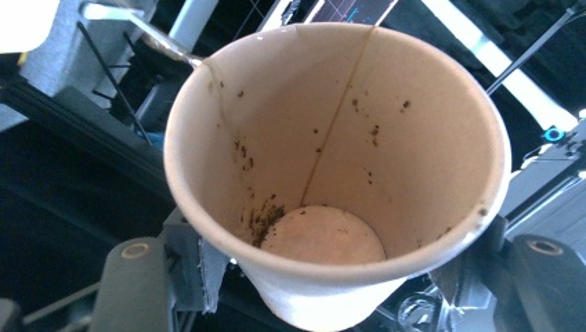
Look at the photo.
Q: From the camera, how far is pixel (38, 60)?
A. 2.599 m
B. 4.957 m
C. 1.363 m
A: C
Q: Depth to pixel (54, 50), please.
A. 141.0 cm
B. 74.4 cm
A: A
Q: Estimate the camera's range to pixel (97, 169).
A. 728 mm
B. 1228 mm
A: B
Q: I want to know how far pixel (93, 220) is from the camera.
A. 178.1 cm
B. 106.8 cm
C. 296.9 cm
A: B
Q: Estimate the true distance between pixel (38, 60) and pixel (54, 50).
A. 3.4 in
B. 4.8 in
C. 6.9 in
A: A
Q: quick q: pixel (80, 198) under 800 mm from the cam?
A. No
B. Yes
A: A
